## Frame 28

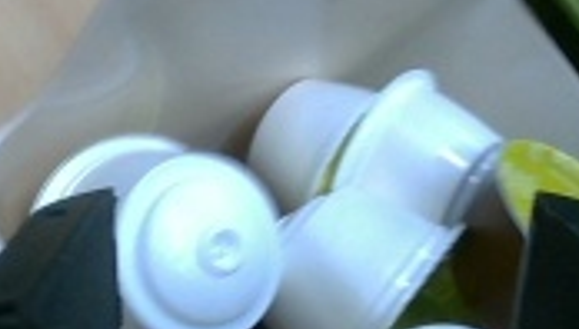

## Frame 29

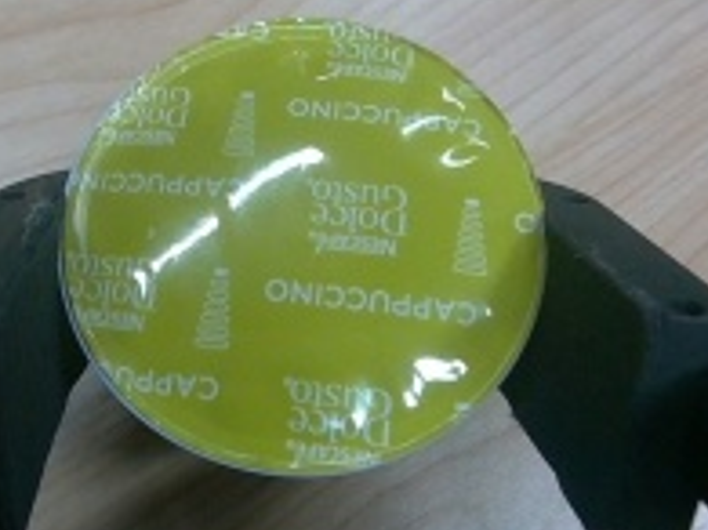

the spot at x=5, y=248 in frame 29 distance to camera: 75 millimetres
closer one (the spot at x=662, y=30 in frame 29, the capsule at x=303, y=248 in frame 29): The capsule at x=303, y=248 in frame 29
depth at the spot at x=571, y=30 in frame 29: 169 millimetres
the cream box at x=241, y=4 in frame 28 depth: 155 millimetres
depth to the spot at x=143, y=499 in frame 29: 120 millimetres
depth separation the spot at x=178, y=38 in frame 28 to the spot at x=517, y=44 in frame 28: 63 millimetres
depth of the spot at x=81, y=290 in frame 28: 80 millimetres
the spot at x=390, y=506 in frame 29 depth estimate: 128 millimetres
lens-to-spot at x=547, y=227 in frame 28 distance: 92 millimetres
